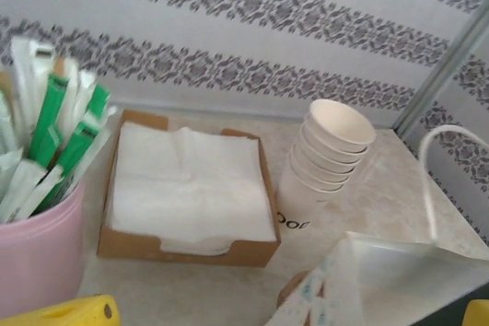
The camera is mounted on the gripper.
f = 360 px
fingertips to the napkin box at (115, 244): 0.350 m.
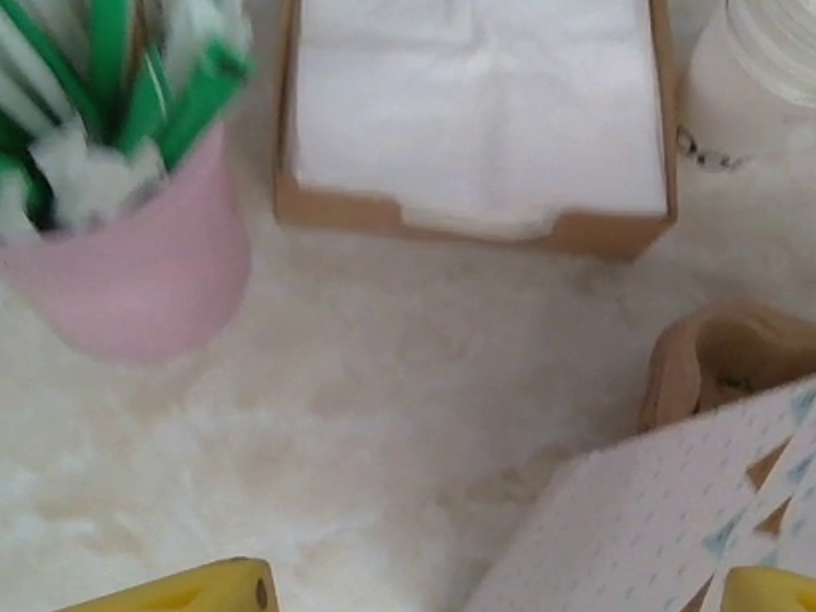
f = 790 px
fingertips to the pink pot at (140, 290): 0.252 m.
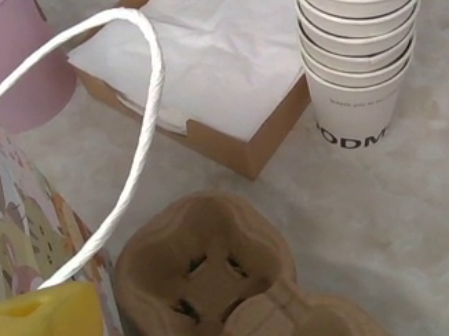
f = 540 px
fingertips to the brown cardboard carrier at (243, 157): 0.360 m.
